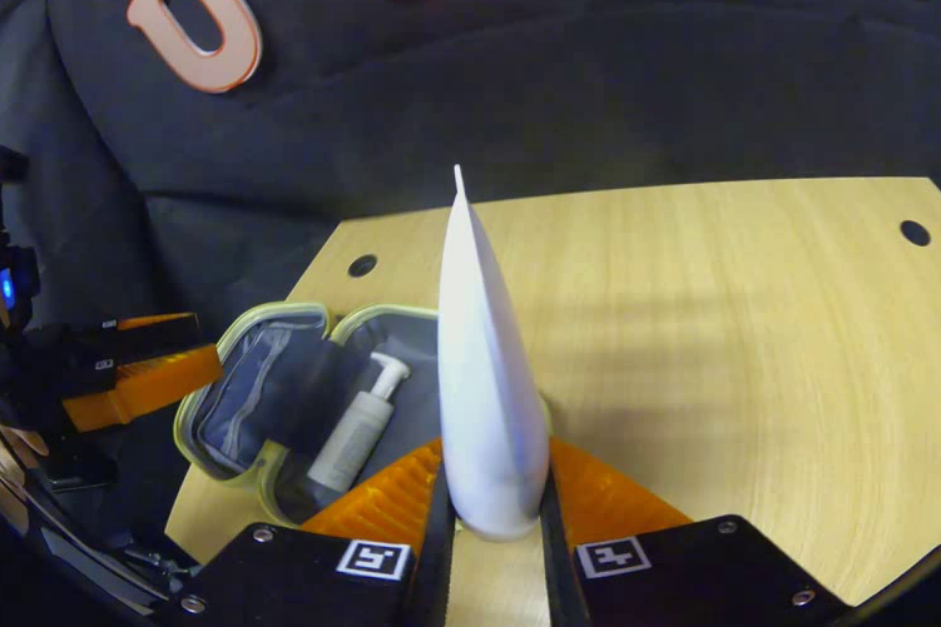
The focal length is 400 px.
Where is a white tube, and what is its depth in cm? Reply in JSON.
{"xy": [491, 413], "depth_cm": 9.6}
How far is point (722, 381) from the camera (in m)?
0.323
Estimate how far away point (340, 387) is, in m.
0.419
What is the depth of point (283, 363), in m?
0.476
